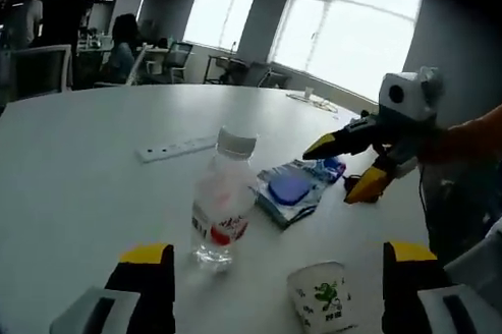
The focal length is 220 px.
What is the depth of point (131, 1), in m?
3.409
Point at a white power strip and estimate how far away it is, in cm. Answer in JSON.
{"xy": [167, 151], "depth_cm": 42.5}
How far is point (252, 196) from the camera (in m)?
0.198
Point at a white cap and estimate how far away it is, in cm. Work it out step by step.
Pixel: (237, 148)
Opposite edges: (218, 138), (252, 150)
Apparent span = √((252 - 218)² + (150 - 138)²) = 36 px
True span ≈ 3.0 cm
Distance from the camera = focal length · true span / apparent span = 220 · 3.0 / 36 = 18.3 cm
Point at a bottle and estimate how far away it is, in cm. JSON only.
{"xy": [226, 189], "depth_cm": 17.9}
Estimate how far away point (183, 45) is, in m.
2.659
